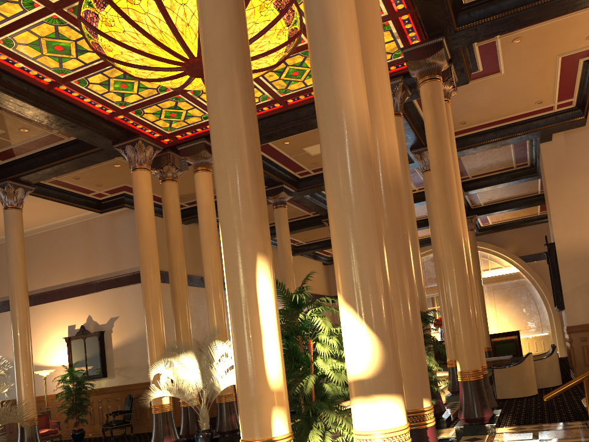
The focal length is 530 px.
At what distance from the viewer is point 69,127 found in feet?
32.6

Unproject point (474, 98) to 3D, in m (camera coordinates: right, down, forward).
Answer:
(3.66, -2.47, 11.13)

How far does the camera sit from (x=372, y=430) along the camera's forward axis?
303 cm

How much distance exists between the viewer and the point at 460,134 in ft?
42.2

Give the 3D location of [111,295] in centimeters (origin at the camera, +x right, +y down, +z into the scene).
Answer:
(-505, 210, 1504)

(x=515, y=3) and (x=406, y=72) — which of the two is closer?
(x=515, y=3)

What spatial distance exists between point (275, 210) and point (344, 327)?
10.8 meters

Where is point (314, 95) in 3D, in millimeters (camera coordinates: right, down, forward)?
(133, -815, 3714)

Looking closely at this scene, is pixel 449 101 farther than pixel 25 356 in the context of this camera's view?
No

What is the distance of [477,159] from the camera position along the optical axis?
14.7 metres

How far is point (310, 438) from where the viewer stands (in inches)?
147

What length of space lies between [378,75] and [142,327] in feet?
38.5

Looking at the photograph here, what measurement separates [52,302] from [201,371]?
8.21m

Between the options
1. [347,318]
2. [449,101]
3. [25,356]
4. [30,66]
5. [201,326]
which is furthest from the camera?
[201,326]

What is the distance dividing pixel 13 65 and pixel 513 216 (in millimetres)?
19103

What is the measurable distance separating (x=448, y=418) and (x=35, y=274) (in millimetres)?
13222

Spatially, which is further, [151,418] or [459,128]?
[151,418]

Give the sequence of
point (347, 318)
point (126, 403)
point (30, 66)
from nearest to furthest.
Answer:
point (347, 318)
point (30, 66)
point (126, 403)

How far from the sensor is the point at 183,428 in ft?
32.9

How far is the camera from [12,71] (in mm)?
8650

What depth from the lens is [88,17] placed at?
24.5 feet

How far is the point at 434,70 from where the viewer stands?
8.42m

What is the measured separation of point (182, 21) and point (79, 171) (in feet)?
21.3
